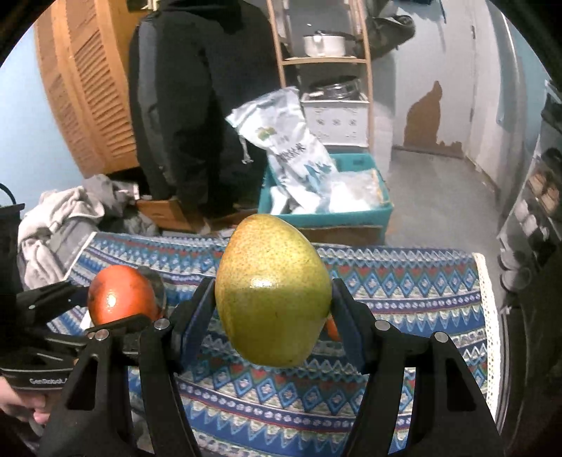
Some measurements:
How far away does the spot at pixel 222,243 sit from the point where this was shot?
I'd estimate 45.6 centimeters.

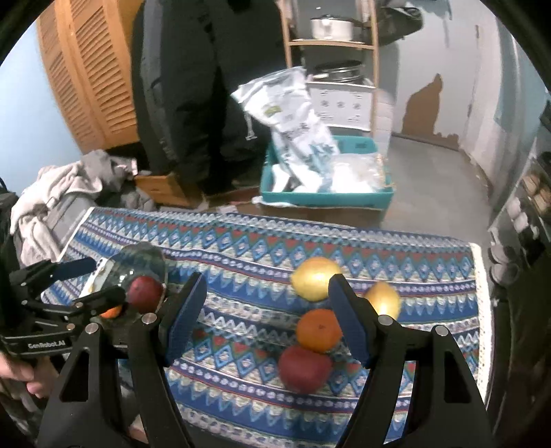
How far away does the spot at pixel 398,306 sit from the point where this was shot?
I'd estimate 25.5 centimeters.

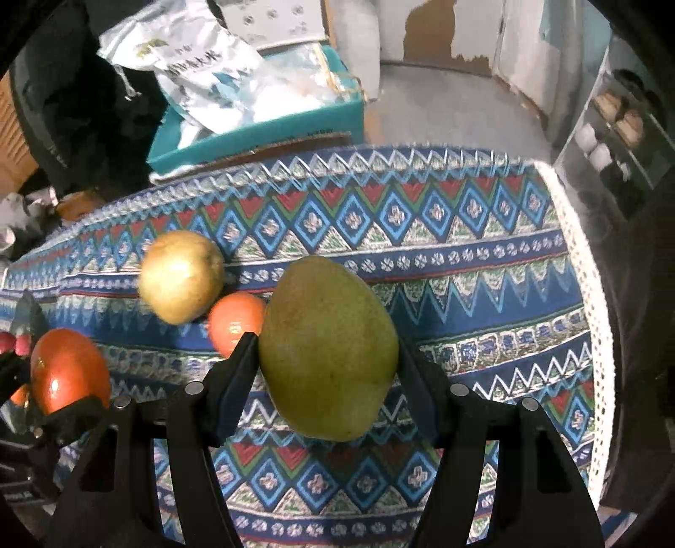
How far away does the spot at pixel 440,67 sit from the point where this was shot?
I'd estimate 102.6 centimeters.

